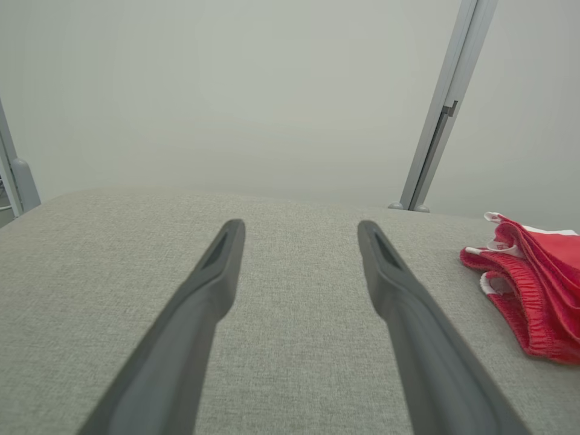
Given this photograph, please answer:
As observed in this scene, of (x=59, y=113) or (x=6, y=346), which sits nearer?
(x=6, y=346)

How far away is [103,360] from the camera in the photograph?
0.671 ft

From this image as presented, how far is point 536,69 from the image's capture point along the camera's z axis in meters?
0.557

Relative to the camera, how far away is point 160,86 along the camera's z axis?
2.080 ft

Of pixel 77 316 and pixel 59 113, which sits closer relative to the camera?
pixel 77 316

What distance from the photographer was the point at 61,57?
617 mm

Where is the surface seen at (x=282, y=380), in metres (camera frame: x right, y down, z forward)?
(-0.005, 0.107, 0.197)

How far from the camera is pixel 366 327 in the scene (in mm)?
235

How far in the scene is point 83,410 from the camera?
0.177 metres

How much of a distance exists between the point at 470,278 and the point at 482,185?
0.514 m

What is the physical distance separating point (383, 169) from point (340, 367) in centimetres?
56.4

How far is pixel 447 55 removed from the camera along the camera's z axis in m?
0.560

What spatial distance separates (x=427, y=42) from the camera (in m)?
0.551

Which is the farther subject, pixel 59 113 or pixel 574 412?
pixel 59 113

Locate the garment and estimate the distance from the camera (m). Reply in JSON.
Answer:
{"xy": [564, 290], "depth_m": 0.212}

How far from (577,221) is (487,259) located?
2.404 ft

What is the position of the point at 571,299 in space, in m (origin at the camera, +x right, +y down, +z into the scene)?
(0.215, 0.064, 0.208)

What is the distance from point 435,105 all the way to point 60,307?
2.272ft
